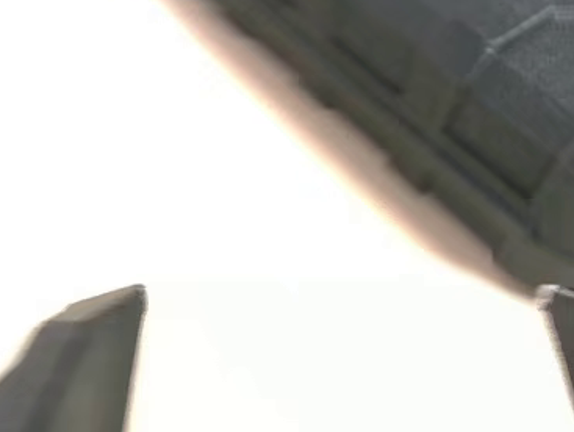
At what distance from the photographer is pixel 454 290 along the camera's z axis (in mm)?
179

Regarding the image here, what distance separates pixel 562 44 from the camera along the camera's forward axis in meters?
0.172

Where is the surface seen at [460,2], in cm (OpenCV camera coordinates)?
(5.0, -6.1, 18.2)

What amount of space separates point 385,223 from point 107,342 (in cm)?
12.5

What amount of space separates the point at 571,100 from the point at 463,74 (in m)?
0.030

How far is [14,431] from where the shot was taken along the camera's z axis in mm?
61

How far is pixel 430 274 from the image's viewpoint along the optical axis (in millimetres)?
183

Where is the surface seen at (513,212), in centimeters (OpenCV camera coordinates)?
(6.5, -0.1, 17.7)

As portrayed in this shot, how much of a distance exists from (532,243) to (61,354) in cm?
13.6

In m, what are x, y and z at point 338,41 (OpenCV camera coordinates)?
(0.018, -0.058, 0.215)

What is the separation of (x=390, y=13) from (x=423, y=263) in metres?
0.075

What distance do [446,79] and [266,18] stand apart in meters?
0.076

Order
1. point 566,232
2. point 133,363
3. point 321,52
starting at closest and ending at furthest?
point 133,363 < point 566,232 < point 321,52

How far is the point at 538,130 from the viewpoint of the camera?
0.538 feet

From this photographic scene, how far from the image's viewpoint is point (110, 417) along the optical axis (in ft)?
0.269

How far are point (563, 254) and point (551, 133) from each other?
1.32 inches

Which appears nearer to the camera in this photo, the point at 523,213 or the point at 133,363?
the point at 133,363

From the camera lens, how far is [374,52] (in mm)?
202

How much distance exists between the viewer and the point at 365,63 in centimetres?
20.8

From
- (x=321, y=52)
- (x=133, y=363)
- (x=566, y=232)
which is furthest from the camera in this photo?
(x=321, y=52)

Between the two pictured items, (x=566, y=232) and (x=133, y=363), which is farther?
(x=566, y=232)

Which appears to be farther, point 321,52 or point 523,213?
point 321,52

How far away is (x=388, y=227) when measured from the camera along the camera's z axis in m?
0.193
